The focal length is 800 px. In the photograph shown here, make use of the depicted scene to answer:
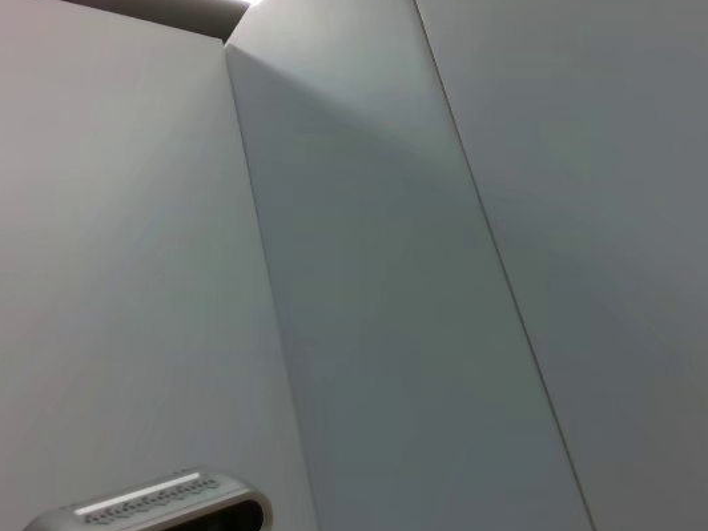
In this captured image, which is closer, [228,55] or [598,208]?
[598,208]

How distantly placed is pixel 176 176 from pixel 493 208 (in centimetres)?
48.3

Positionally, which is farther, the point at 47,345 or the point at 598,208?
the point at 47,345

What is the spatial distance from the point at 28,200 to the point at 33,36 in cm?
24.8

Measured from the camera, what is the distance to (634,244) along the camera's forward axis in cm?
62.3

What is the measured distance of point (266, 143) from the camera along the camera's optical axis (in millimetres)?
1094

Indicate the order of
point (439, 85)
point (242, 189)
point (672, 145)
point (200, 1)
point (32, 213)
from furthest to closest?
point (200, 1) → point (242, 189) → point (32, 213) → point (439, 85) → point (672, 145)

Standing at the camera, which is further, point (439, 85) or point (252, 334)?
point (252, 334)

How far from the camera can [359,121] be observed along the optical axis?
922 millimetres

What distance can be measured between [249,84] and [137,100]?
0.519ft

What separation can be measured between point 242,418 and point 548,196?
45.8cm

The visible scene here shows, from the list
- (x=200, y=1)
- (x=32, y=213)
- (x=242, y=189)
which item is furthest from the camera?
(x=200, y=1)

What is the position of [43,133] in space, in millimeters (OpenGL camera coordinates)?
(-378, 160, -985)

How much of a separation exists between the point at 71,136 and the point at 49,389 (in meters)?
0.332

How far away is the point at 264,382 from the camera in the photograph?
3.228ft

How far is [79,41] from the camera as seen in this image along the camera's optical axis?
1.080 m

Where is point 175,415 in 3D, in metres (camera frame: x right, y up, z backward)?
(-0.201, -0.169, -0.906)

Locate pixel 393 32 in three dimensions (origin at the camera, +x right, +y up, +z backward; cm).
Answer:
(4.3, 25.4, -88.5)

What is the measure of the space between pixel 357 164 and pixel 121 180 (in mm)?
309

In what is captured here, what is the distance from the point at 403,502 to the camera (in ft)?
2.671

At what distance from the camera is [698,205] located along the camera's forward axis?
58.4cm

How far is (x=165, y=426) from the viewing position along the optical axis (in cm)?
89.5

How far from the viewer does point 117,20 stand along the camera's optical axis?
1131 mm
